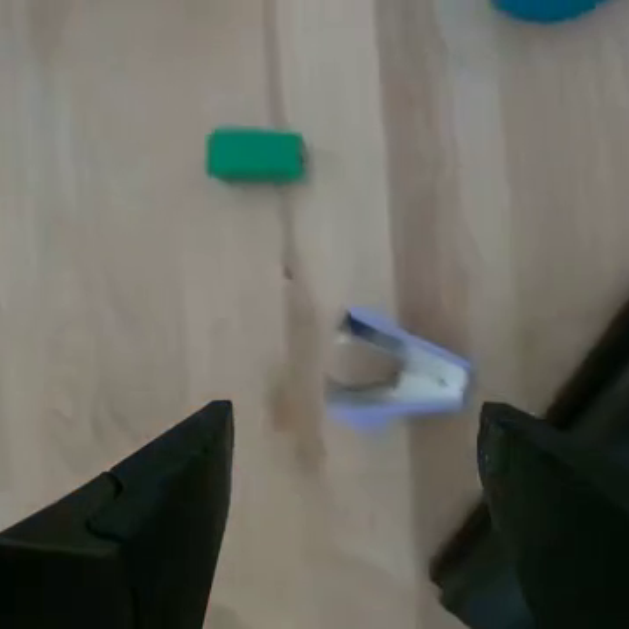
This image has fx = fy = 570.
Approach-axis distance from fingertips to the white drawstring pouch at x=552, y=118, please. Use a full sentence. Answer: I can't tell, because I don't see any white drawstring pouch.
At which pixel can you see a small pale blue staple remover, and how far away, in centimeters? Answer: x=399, y=371, 23.1 centimetres
